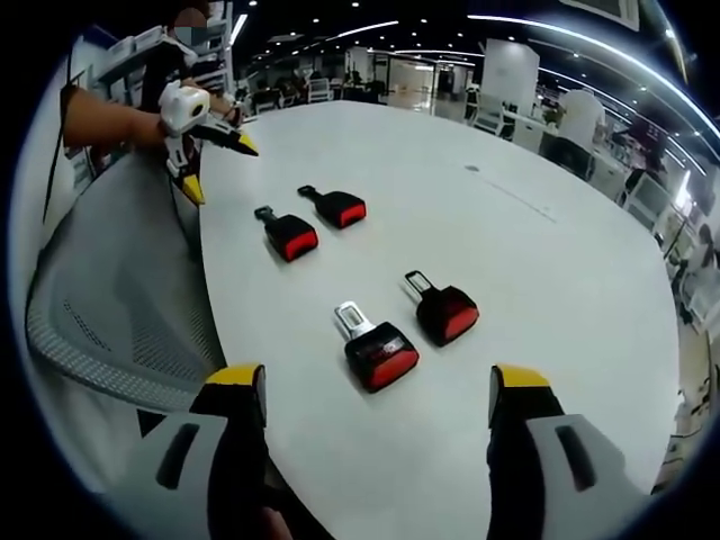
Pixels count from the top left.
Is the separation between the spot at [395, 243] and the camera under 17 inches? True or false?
True.
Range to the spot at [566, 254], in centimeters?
35.6
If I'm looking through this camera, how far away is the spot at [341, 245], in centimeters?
33.3
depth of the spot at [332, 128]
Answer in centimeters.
81.9
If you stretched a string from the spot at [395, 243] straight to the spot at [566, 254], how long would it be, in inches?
14.2
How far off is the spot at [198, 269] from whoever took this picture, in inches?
12.0
